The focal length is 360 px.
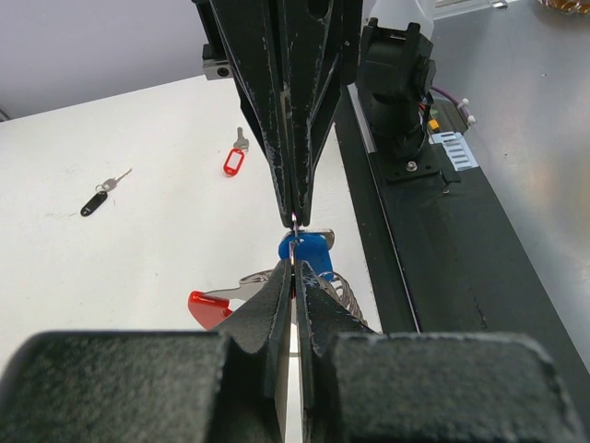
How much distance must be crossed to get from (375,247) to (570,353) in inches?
8.12

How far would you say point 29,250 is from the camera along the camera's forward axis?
0.52 meters

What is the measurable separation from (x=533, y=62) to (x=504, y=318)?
419 mm

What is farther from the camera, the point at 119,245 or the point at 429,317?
the point at 119,245

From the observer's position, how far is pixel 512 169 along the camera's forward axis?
445 millimetres

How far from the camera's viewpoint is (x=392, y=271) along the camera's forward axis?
407 millimetres

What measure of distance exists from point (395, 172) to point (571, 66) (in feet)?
1.05

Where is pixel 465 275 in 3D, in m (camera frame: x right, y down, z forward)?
(0.178, 0.051, 0.381)

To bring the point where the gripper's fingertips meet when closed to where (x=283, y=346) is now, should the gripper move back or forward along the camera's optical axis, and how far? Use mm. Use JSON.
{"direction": "back", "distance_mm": 71}

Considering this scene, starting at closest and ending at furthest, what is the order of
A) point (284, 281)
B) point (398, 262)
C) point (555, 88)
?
point (284, 281)
point (398, 262)
point (555, 88)

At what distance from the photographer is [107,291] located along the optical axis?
0.46 m

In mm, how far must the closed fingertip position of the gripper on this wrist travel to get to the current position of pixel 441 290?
279

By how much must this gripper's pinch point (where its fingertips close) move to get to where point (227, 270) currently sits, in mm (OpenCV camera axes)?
(-83, 36, 290)

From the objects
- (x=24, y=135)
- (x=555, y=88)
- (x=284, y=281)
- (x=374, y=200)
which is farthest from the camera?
(x=24, y=135)

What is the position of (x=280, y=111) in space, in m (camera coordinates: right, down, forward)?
(-0.006, -0.043, 0.136)

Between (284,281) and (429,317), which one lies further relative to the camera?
(429,317)

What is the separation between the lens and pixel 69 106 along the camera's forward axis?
71.1 cm

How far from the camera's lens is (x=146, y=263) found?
0.47 m

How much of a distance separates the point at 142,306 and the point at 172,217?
13.1 centimetres

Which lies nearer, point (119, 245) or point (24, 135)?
point (119, 245)

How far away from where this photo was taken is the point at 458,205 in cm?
42.8

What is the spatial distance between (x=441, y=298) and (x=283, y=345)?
13.20 inches

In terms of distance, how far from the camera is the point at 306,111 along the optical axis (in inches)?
5.33

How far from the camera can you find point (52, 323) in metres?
0.44

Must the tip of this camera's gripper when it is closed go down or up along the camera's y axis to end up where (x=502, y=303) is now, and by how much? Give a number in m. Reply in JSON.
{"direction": "down", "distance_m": 0.059}

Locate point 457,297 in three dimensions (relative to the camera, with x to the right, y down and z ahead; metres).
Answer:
(0.165, 0.072, 0.370)

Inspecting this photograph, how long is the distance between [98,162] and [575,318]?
26.72 inches
